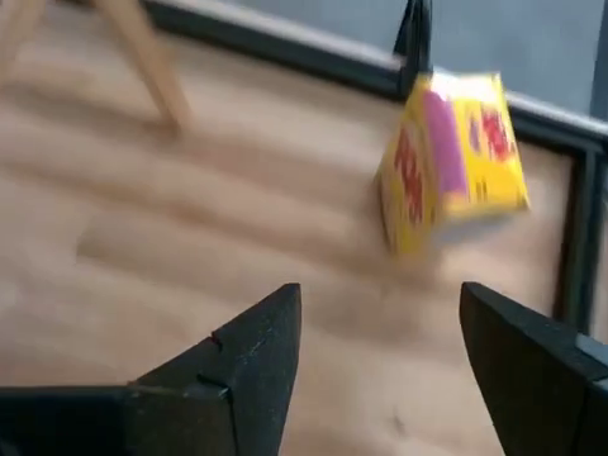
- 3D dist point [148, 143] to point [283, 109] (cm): 10.3
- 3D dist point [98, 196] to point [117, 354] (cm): 11.0
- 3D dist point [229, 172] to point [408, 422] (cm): 21.2
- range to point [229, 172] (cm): 30.9
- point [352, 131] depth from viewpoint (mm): 316
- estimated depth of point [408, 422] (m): 0.259
